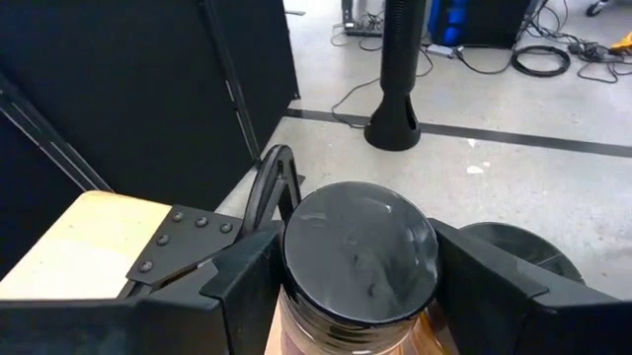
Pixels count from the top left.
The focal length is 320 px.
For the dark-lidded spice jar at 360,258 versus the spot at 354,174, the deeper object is the spot at 354,174.
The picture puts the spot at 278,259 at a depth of 3.9 inches.
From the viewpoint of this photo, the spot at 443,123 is 56.1 inches away.
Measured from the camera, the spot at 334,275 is 3.3 inches away.
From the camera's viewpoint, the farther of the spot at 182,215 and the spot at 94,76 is the spot at 94,76.
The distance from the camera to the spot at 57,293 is 8.6 inches.
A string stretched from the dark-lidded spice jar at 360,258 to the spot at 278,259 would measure 1.1 inches.
